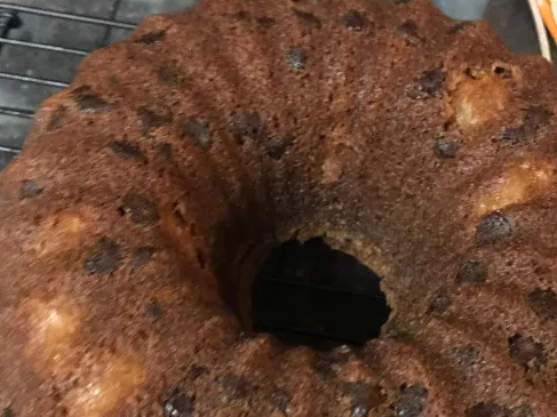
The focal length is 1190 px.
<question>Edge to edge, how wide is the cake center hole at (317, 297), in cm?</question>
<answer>5.0 centimetres</answer>
